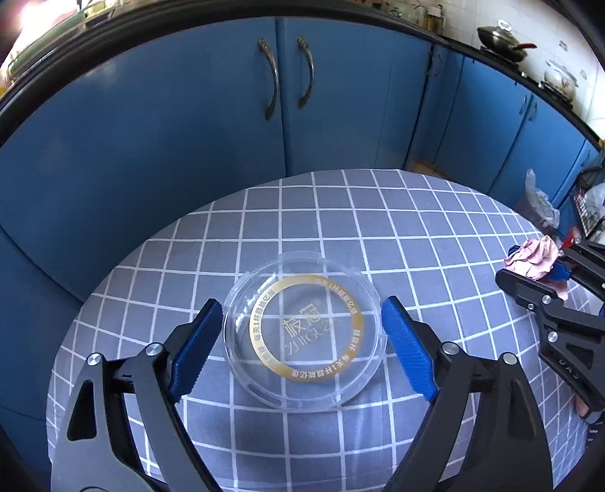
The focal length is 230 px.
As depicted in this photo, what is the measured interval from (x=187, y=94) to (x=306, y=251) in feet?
0.635

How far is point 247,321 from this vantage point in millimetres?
117

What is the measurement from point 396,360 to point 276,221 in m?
0.117

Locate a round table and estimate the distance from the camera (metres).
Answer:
(378, 211), 0.168 metres

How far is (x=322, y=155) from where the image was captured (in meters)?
0.427

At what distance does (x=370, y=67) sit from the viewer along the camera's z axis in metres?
0.359

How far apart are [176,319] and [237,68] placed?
249 millimetres

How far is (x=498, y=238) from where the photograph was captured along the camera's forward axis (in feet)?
0.500

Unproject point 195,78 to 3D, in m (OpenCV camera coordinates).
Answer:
(-0.106, -0.163, 0.171)

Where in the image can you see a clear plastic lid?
[304,336]

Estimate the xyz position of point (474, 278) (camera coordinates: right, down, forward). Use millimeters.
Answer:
(124, 25, 133)

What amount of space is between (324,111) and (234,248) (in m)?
0.314

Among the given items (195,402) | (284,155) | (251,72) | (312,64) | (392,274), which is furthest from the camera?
(284,155)

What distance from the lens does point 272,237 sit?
15.4 centimetres

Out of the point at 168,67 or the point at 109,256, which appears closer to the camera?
the point at 168,67

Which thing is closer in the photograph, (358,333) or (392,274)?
(358,333)

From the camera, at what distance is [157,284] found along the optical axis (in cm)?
13.2

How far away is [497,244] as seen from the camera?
5.87 inches

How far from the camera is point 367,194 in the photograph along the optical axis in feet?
0.585
